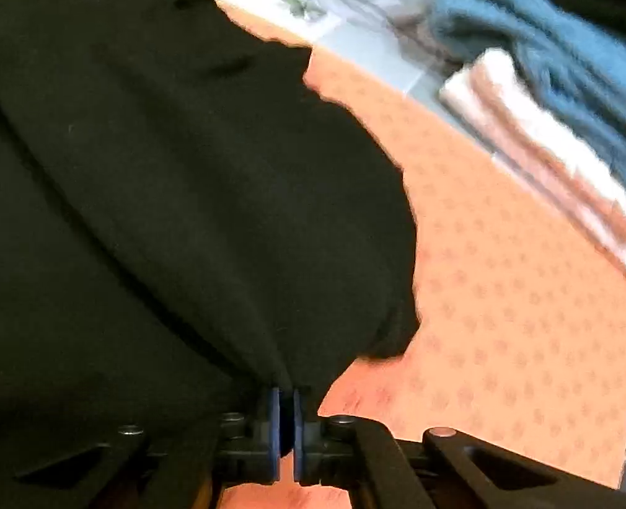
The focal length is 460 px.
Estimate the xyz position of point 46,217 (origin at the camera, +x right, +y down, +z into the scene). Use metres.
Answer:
(-0.136, -0.021, 0.209)

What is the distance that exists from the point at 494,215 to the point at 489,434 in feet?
0.575

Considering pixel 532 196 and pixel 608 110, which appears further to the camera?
pixel 532 196

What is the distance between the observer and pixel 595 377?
298 millimetres

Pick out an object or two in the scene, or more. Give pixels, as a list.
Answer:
- black garment (99, 163)

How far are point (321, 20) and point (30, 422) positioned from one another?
425mm

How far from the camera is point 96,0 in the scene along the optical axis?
0.312 meters

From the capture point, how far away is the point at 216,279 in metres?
0.208

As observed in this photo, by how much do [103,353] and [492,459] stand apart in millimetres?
170

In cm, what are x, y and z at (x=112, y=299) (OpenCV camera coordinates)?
(-9.4, 2.0, 20.2)

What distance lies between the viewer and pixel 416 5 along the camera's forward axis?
0.536 m

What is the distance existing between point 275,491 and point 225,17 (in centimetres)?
35.7

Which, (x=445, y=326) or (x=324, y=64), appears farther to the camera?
(x=324, y=64)

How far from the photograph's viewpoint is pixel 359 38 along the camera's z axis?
1.403ft

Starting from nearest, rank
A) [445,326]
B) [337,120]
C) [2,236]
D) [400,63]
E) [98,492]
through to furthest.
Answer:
[98,492] → [2,236] → [445,326] → [337,120] → [400,63]

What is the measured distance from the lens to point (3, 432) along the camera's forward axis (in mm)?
154

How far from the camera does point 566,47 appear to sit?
316 mm

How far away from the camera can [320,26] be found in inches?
16.37
